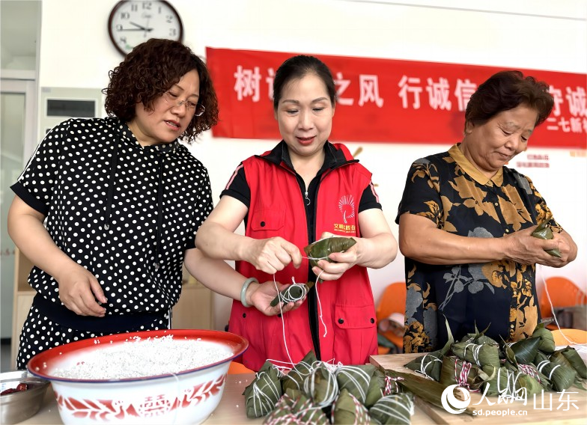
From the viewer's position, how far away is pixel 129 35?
10.4 ft

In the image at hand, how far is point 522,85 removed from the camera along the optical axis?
5.06 ft

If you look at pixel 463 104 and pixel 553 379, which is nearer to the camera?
pixel 553 379

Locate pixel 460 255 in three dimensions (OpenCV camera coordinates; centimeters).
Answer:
(54, 14, 147)

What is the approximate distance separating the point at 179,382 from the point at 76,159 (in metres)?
0.86

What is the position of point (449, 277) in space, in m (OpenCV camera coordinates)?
(0.54, 0.23, 1.57)

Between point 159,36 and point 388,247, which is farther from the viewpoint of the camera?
point 159,36

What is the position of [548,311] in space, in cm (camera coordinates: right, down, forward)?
(196, 76, 350)

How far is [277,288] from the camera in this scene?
1325 millimetres

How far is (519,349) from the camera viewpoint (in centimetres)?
130

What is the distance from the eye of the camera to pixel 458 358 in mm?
1232

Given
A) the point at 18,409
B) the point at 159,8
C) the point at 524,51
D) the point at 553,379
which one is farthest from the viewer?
the point at 524,51

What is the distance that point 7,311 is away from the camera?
4.75m

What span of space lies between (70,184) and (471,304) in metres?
1.36

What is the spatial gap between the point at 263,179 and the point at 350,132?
2.11 m

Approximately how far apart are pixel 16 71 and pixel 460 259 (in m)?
4.26

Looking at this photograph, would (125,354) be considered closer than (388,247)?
Yes

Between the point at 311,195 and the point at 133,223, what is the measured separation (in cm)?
56

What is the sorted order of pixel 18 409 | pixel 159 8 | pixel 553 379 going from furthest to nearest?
pixel 159 8 → pixel 553 379 → pixel 18 409

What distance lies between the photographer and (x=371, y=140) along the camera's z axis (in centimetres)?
349

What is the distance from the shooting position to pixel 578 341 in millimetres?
1684

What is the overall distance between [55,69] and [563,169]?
13.3ft

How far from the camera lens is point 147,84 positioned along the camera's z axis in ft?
4.66
